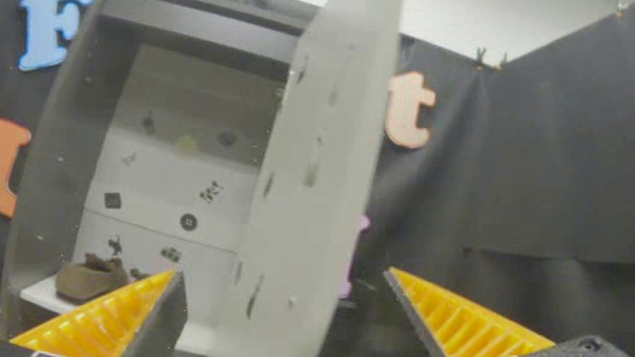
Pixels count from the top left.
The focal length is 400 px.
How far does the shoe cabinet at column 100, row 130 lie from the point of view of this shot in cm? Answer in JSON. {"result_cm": 72.9}
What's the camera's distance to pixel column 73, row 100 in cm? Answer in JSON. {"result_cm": 54.4}
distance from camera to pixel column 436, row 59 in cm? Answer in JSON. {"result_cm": 129.8}
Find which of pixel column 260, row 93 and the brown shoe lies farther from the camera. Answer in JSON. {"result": "pixel column 260, row 93"}
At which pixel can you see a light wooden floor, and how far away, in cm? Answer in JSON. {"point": null, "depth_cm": null}
